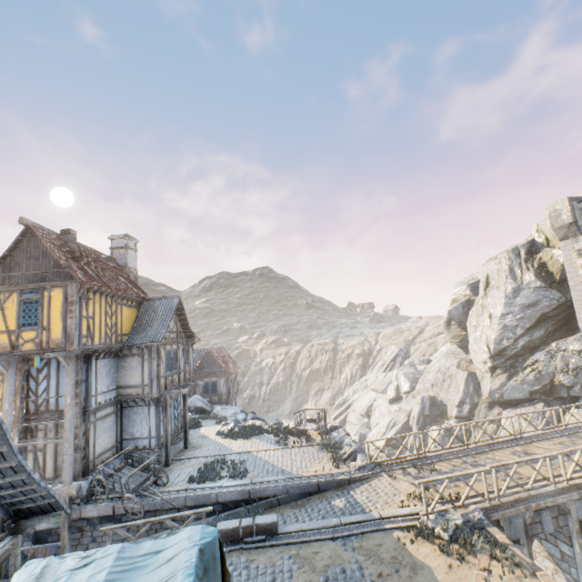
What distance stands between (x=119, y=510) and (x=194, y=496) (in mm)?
3288

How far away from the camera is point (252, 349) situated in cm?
7794

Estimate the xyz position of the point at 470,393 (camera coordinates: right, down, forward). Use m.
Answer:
(18.88, 10.76, 30.59)

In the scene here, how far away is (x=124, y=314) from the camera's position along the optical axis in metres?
17.0

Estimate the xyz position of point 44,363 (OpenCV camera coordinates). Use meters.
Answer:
(-12.28, 3.60, 14.48)

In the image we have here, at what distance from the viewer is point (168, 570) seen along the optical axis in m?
4.82

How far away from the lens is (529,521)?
10734 millimetres

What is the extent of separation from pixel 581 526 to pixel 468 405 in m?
20.4

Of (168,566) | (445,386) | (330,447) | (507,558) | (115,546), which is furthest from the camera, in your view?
(445,386)

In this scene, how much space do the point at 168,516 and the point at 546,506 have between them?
45.3 feet

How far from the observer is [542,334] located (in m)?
24.4

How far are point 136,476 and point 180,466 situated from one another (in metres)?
2.95

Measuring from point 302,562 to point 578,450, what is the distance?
458 inches

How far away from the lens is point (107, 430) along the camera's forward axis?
51.0ft

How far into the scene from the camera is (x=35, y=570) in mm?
4992

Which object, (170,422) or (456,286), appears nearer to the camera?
(170,422)

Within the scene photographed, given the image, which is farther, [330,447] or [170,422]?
[170,422]

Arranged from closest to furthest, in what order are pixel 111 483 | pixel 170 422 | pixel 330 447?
pixel 111 483
pixel 330 447
pixel 170 422

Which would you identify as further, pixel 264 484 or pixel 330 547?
pixel 264 484

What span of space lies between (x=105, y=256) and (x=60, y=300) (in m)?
6.51

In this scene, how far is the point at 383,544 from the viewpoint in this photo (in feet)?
30.1

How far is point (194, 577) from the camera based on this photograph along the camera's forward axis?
4543mm

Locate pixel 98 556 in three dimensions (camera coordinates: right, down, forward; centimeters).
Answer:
(-345, 475, 522)
